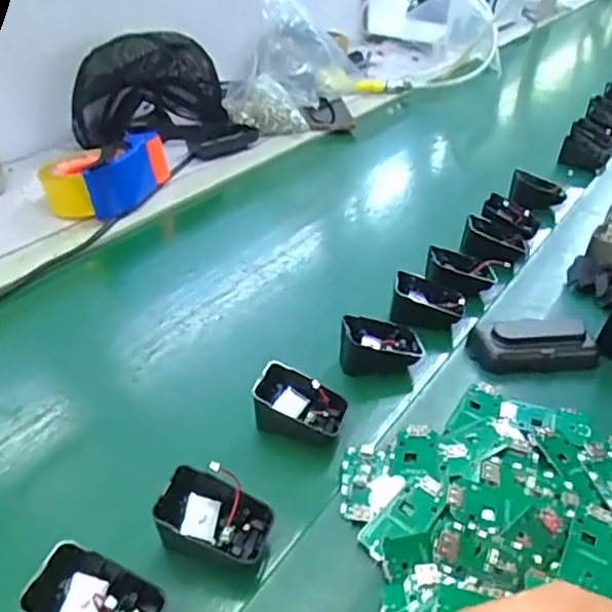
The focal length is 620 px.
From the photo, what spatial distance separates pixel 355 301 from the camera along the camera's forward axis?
1.179 metres

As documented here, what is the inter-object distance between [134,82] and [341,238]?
0.454 metres

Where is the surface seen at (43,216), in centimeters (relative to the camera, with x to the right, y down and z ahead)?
(-31.4, -10.8, 74.1)

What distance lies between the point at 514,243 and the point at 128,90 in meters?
0.649

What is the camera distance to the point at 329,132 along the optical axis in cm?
100.6

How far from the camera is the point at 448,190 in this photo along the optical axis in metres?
1.126

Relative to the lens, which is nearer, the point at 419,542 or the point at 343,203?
the point at 419,542

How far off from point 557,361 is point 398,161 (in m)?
0.654

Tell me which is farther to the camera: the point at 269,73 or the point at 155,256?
the point at 269,73

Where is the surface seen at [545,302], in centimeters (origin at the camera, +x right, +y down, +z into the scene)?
(23.8, -0.4, 61.5)

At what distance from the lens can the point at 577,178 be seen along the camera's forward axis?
948mm

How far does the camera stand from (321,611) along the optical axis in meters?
0.349

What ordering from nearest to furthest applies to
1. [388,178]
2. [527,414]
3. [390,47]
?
1. [527,414]
2. [388,178]
3. [390,47]

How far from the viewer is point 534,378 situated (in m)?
0.517

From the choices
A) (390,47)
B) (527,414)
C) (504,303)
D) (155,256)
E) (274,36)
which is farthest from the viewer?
(390,47)

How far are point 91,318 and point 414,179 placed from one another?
0.666 m

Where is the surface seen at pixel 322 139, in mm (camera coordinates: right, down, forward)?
(28, -273, 1013)

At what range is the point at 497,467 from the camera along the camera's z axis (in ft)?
1.355

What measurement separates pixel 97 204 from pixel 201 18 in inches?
38.76

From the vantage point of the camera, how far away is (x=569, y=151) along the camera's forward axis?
3.057 ft

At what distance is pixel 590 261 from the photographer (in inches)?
25.13

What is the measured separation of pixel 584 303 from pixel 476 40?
0.931 metres

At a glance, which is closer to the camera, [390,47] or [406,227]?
[406,227]
